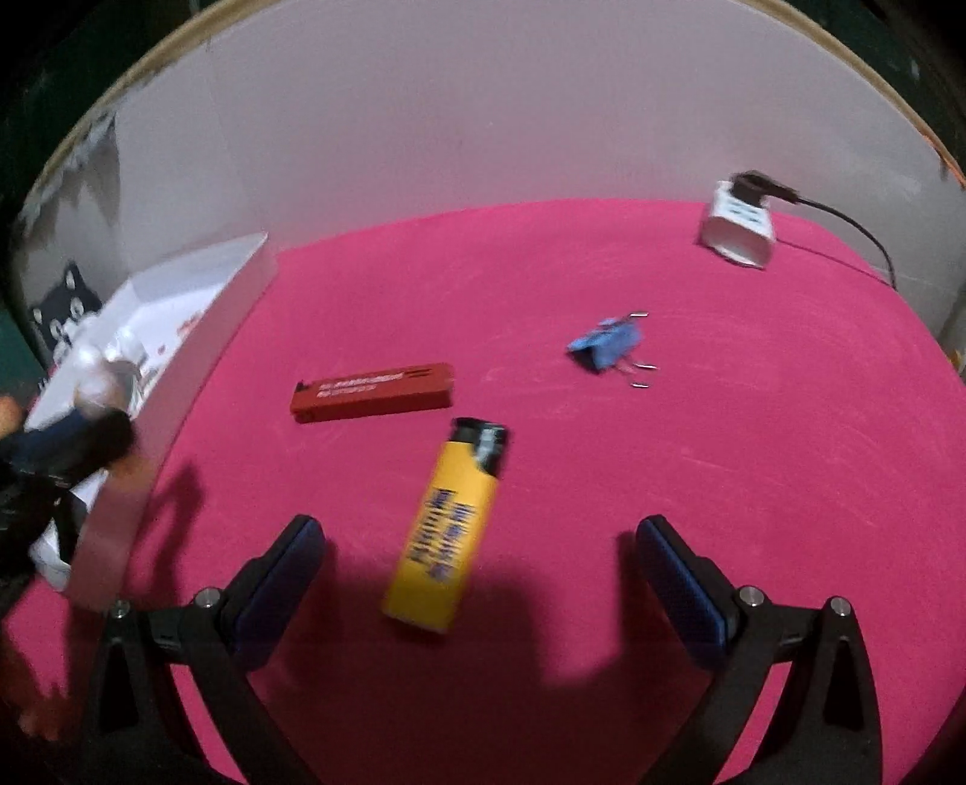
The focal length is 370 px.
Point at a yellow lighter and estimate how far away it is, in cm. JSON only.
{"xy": [450, 531], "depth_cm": 11.4}
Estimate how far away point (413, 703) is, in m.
0.088
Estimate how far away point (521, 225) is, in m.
0.264
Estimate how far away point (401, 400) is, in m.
0.156
